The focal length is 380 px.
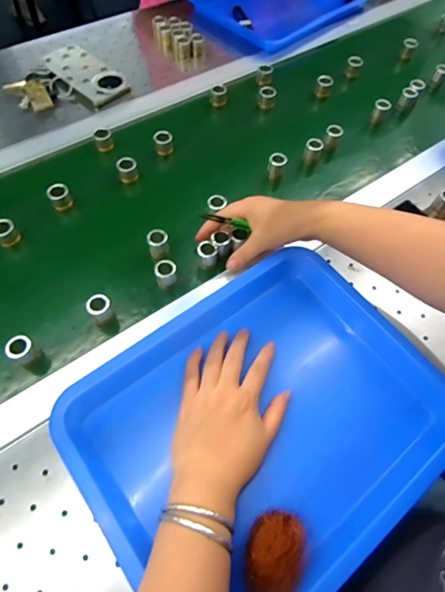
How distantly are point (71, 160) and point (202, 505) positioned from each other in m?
0.468

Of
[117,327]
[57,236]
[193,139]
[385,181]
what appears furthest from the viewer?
[193,139]

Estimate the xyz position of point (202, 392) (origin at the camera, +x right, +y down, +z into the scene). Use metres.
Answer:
(-0.019, 0.090, 0.350)

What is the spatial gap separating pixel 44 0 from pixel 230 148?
2.257m

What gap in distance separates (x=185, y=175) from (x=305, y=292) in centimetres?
28.2

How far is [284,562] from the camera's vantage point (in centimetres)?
29.0

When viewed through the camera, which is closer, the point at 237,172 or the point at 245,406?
the point at 245,406

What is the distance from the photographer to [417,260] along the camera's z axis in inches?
13.94

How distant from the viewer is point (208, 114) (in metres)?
0.602

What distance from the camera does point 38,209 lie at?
0.496 meters

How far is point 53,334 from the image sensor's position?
0.408 meters

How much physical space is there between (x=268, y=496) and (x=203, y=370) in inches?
4.94

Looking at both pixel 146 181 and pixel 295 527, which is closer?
pixel 295 527

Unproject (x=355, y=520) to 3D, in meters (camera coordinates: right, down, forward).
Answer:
(0.124, 0.210, 0.350)

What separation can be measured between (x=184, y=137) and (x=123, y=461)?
0.471 meters

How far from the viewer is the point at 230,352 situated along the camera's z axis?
0.376 metres

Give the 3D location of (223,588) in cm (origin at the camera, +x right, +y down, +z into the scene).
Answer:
(0.0, 19.3, 24.7)

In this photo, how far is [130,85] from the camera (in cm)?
60.9

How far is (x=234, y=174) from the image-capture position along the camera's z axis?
24.42 inches

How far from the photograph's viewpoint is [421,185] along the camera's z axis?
52.7cm

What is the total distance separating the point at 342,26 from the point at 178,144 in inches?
17.56

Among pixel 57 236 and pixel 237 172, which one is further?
pixel 237 172

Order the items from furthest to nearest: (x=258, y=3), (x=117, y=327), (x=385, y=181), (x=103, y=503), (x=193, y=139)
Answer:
1. (x=258, y=3)
2. (x=193, y=139)
3. (x=385, y=181)
4. (x=117, y=327)
5. (x=103, y=503)
